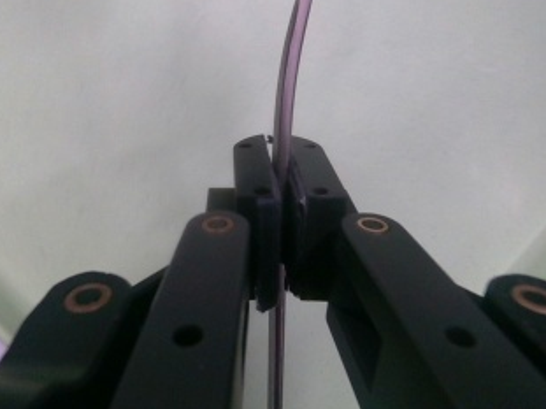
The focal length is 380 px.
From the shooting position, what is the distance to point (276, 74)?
13.9 centimetres

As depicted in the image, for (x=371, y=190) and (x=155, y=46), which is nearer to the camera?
(x=155, y=46)

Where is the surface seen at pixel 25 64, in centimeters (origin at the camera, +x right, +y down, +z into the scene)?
(-7.8, -4.4, 11.4)

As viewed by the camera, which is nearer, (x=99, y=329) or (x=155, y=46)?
(x=99, y=329)

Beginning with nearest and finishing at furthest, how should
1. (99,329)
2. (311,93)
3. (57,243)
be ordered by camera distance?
(99,329)
(57,243)
(311,93)

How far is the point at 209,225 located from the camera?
8.0 centimetres

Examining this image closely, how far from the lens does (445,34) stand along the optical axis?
16.3 cm

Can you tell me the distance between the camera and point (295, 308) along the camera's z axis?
0.459ft

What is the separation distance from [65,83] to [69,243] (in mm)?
51

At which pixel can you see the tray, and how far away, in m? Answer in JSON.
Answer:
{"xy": [95, 127], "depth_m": 0.120}

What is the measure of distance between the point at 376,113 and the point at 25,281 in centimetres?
13.7

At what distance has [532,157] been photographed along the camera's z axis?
17.6 cm

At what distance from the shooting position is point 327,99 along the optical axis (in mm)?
146

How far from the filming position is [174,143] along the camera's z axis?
0.420ft

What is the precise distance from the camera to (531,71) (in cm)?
17.6

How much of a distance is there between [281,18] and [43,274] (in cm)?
12.1

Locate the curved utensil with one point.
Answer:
(288, 74)

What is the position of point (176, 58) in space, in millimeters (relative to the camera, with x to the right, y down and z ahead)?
(-33, -50, 129)

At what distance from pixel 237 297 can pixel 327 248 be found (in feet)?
0.107
